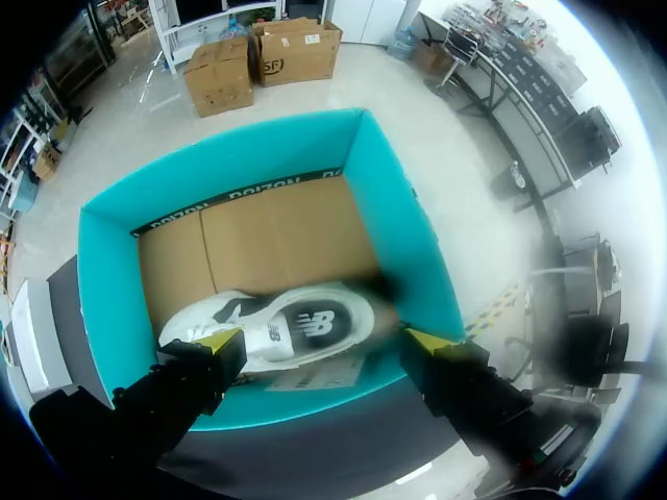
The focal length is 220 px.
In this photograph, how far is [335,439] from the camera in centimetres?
27.4

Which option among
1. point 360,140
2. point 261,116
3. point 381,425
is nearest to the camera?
point 360,140

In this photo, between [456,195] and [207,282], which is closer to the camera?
[207,282]

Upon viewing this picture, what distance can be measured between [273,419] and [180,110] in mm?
2031

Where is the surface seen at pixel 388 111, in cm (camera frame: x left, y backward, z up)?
(-48.8, -144.5, 112.0)

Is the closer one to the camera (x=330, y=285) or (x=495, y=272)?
(x=330, y=285)

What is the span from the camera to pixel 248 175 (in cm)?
28.5

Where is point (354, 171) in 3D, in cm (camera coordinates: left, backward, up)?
(-4.3, -32.0, 12.4)

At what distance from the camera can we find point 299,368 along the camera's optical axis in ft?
0.89

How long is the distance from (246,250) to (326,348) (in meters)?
0.19

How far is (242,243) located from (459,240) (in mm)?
1407

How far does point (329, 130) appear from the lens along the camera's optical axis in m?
0.25

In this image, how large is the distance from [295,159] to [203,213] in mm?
176

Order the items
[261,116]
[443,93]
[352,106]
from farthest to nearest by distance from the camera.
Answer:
1. [443,93]
2. [352,106]
3. [261,116]

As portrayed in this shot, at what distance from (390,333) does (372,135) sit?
0.931 feet

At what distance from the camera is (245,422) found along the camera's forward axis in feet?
0.46

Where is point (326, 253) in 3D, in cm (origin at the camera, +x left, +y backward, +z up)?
(0.0, -33.7, -0.1)

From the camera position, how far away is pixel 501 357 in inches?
45.38

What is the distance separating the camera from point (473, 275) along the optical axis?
1259mm

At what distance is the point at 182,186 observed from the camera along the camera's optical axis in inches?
9.63

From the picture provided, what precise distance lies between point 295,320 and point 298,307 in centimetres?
1.7

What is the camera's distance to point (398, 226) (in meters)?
0.25

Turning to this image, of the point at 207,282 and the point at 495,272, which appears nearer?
the point at 207,282
